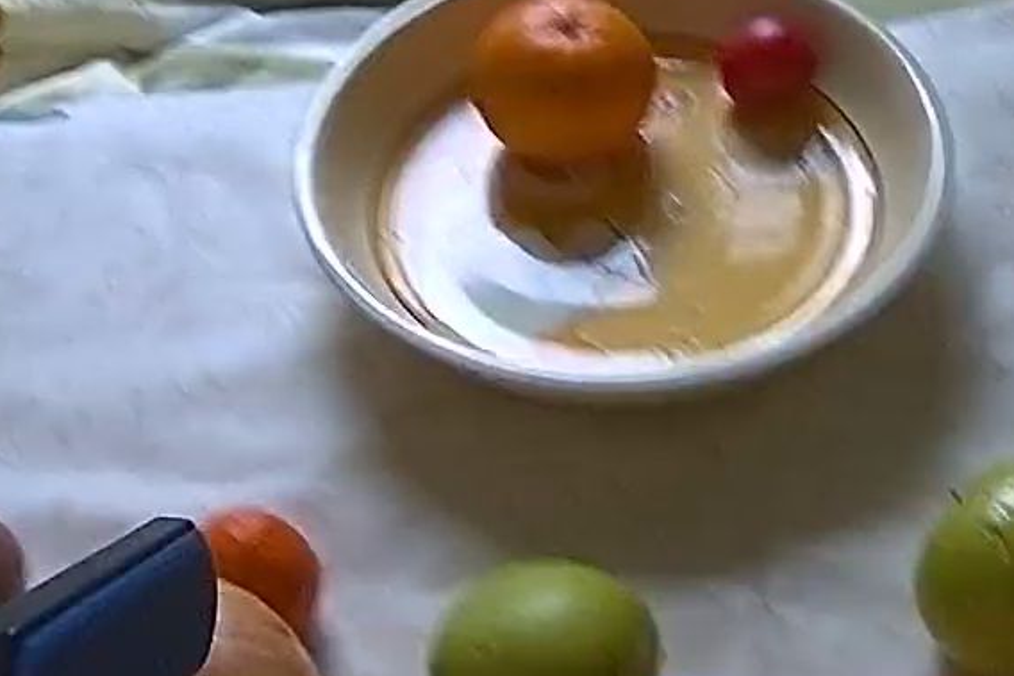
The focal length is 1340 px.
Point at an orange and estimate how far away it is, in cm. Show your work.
Position in the image: (565, 79)
Endpoints: (470, 77), (656, 77)
Apparent size = 656 − 470 = 186 px
Physical size ≈ 5.7 cm
Distance = focal length × physical size ÷ apparent size = 1340 × 5.7 ÷ 186 = 41.1 cm
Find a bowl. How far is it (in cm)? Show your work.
Position in the image: (406, 70)
Endpoints: (301, 141), (942, 209)
Apparent size = √((942 − 301)² + (209 − 141)²) = 645 px
Physical size ≈ 19.1 cm
Distance = focal length × physical size ÷ apparent size = 1340 × 19.1 ÷ 645 = 39.7 cm
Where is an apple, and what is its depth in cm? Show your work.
Position in the image: (545, 659)
Endpoints: (429, 670), (657, 670)
Apparent size = 657 − 429 = 228 px
Physical size ≈ 4.8 cm
Distance = focal length × physical size ÷ apparent size = 1340 × 4.8 ÷ 228 = 28.2 cm
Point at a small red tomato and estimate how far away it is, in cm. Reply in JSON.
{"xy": [763, 63], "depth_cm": 42.9}
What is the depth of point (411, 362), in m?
0.377
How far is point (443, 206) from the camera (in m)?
0.414
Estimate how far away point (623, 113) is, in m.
0.407
